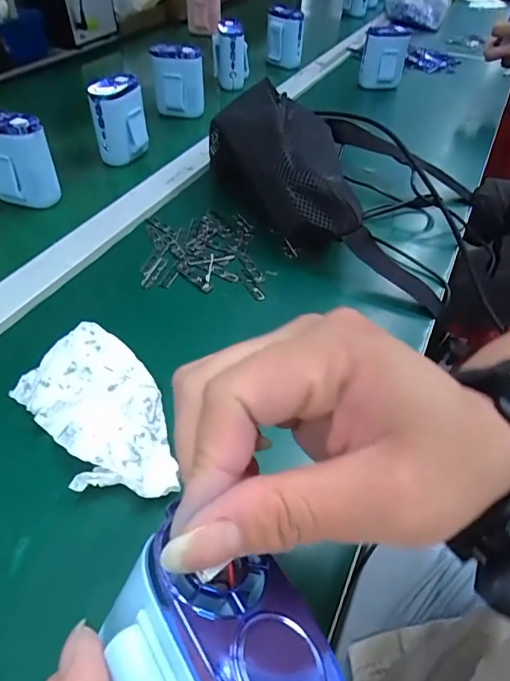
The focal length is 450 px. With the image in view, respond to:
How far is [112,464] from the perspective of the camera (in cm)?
26.2

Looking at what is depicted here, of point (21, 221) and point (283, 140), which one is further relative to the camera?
point (21, 221)

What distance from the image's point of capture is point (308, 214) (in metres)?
0.395

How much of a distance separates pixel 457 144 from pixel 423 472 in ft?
2.179

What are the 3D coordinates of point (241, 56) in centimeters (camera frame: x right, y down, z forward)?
(-2.1, -44.5, 70.8)

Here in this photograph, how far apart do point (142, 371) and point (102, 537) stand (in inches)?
4.18

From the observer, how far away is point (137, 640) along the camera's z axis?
0.383 feet

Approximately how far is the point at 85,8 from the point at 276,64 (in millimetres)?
354

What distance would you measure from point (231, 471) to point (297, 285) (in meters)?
0.299

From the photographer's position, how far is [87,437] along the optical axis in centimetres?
27.3

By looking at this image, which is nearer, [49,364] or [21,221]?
[49,364]

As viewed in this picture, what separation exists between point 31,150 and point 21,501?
337 mm

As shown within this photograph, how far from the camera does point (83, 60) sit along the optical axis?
0.875 metres

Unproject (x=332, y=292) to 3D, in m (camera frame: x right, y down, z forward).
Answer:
(0.071, -0.044, 0.415)

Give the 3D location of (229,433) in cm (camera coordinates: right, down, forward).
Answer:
(-0.7, 2.6, 12.6)

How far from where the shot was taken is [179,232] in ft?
1.468

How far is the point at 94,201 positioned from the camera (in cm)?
55.0

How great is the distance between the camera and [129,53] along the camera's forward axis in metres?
0.922

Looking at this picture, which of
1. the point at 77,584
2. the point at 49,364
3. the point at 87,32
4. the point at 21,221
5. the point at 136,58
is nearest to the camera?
the point at 77,584

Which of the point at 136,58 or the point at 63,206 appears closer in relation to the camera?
the point at 63,206

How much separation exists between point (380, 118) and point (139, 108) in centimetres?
56.5

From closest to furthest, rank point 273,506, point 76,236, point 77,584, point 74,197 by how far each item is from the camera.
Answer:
point 273,506 < point 77,584 < point 76,236 < point 74,197

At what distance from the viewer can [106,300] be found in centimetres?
37.7
